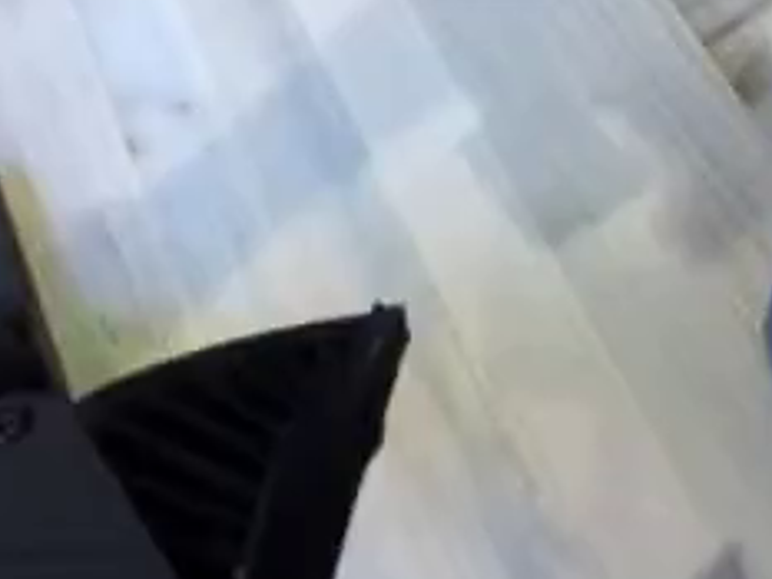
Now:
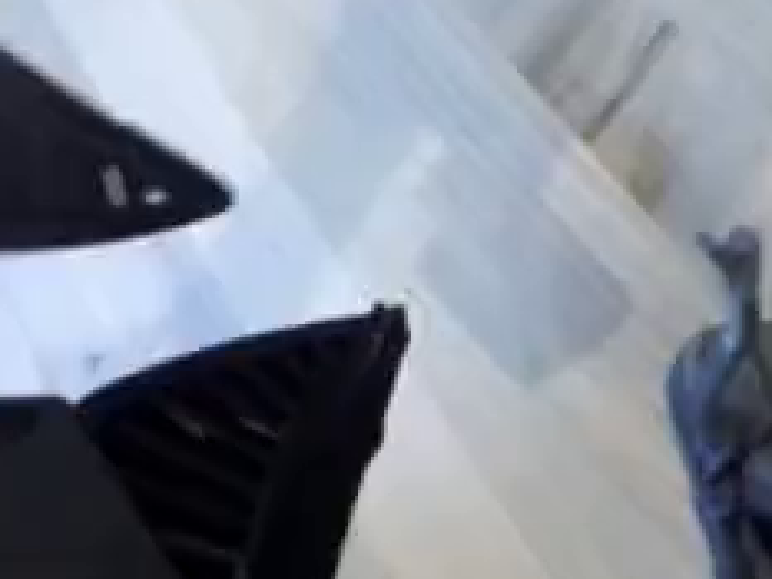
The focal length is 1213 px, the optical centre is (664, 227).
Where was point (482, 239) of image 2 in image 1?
[597, 94]
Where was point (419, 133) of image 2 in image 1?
out of view
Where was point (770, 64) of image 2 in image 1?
out of view
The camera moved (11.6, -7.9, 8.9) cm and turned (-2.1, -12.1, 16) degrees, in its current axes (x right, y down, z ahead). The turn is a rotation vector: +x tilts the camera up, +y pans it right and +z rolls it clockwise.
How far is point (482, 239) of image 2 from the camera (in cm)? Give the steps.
In image 1: (597, 94)
Lens distortion: small
With the camera's turn undone = (597, 94) rotated by (2.1, 12.1, -16) degrees = (811, 36)
Parallax in x = 811 - 482 = 329 px
Pixels from centre = 811 - 664 = 147 px
Depth = (focal length * move right - pixels from centre * move ahead) / parallax = (1213 * 11.6 - 147 * 8.9) / 329 = (14070.8 - 1308.3) / 329 = 12762.5 / 329 = 38.8 cm
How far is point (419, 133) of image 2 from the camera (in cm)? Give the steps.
In image 1: out of view, so can't triangulate
Depth by eye ≈ 40.9 cm
